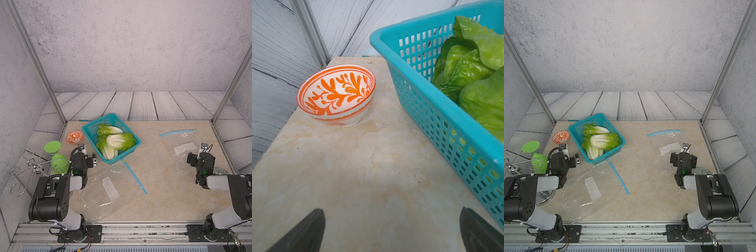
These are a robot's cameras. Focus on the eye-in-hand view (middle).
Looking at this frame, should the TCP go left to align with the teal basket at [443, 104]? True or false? false
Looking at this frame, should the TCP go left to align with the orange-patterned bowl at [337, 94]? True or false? true
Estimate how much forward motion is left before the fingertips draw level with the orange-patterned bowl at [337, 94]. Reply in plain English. Depth-wise, along the approach, the orange-patterned bowl at [337, 94] lies in front of the fingers by 18.9 cm.
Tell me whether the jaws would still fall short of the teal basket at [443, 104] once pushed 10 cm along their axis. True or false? false
